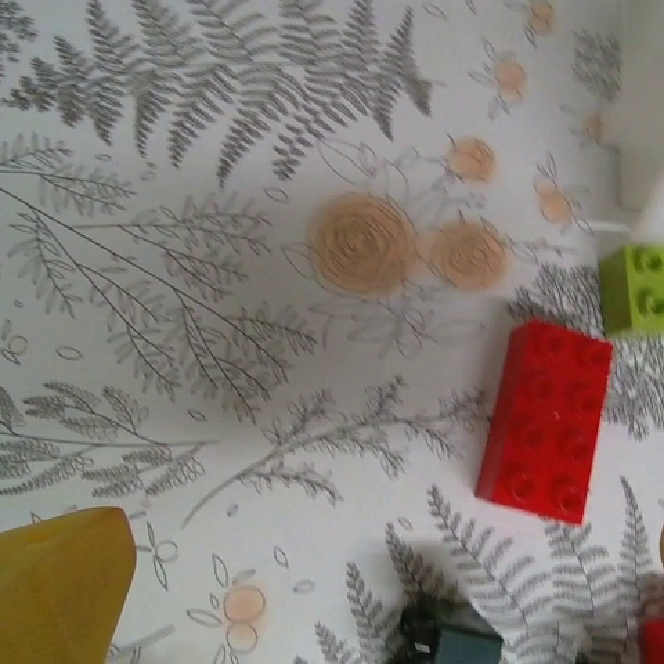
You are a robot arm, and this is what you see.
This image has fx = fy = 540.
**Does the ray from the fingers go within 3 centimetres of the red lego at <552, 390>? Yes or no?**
No

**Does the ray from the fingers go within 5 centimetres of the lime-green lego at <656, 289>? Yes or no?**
No

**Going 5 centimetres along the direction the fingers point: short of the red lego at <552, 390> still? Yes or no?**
Yes

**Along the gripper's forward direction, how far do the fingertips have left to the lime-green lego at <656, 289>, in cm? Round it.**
11 centimetres

